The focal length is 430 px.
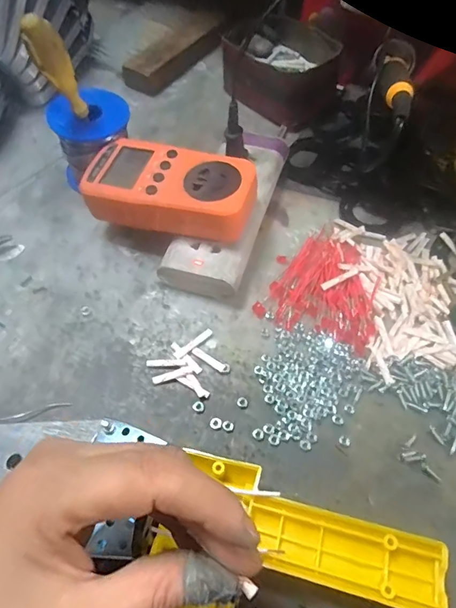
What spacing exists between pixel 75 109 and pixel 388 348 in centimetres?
30.4

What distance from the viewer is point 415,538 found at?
0.699 ft

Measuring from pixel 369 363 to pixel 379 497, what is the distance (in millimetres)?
88

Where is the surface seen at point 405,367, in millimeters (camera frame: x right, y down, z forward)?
(127, 45, 304)

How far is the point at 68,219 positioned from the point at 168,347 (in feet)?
0.517

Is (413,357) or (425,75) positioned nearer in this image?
(413,357)

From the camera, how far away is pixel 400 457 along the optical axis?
10.72 inches

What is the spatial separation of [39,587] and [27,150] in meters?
0.389

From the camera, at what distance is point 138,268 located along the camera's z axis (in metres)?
0.349

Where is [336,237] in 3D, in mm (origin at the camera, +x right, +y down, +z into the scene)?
(92, -56, 362)

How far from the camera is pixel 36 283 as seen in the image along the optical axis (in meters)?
0.334

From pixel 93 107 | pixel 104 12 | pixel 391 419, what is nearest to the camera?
pixel 391 419

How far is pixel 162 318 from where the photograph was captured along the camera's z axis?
1.060ft

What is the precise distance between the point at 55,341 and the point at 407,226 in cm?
30.9

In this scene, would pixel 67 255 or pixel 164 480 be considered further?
pixel 67 255

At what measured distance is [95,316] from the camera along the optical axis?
0.322m

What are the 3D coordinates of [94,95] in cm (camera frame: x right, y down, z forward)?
(-11.5, -17.9, 36.5)

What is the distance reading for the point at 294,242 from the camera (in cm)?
36.5

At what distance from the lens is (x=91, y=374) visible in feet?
0.979

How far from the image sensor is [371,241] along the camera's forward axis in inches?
14.26

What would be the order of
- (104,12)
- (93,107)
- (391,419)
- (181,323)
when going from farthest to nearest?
(104,12) → (93,107) → (181,323) → (391,419)

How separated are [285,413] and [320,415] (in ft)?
0.079

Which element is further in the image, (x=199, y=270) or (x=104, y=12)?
(x=104, y=12)
